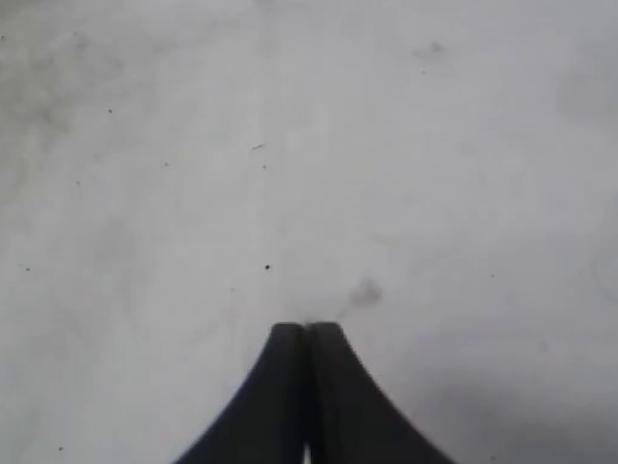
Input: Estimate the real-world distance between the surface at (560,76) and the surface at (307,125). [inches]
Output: The distance is about 3.4 inches.
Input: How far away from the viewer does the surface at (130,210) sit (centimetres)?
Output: Close to 22.5 centimetres.
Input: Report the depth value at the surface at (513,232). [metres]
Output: The surface at (513,232) sits about 0.178 metres away.
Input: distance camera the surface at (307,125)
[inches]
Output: The depth is 8.5 inches.
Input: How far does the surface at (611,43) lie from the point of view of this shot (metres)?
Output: 0.194 metres, roughly.
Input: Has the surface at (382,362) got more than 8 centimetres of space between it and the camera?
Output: yes
